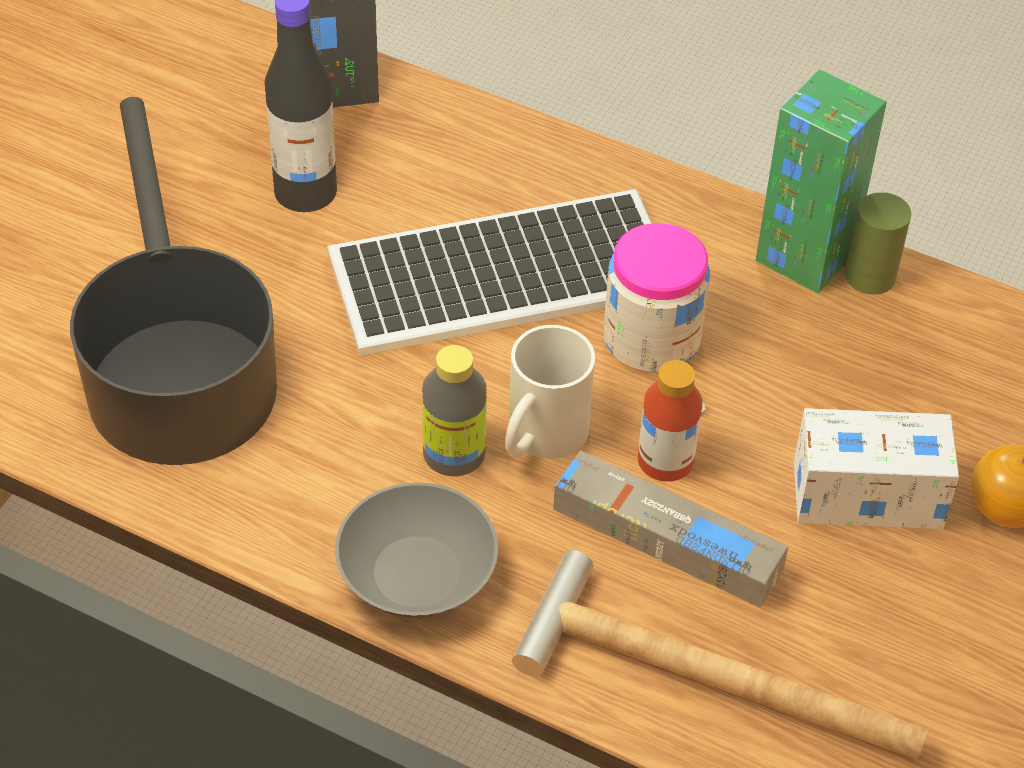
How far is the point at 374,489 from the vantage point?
5.833ft

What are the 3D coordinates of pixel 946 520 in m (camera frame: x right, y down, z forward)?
(0.366, 0.115, 1.771)

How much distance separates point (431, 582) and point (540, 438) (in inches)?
6.41

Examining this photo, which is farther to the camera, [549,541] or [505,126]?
[505,126]

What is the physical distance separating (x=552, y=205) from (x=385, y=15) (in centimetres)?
143.8

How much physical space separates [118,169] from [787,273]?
646 mm

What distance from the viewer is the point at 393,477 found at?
5.862 feet

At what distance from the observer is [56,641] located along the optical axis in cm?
151.4

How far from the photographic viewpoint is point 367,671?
255.0 centimetres

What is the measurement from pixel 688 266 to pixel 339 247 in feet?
1.116

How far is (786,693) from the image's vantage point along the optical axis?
1629 mm

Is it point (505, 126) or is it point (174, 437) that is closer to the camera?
point (174, 437)

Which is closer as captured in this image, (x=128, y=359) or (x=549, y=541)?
(x=549, y=541)

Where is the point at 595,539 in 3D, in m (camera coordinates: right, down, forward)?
(0.070, 0.130, 1.750)

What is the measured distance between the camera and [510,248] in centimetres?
194.0

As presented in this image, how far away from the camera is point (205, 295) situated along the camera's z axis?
186.4cm

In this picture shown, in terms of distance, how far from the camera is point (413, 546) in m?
1.736
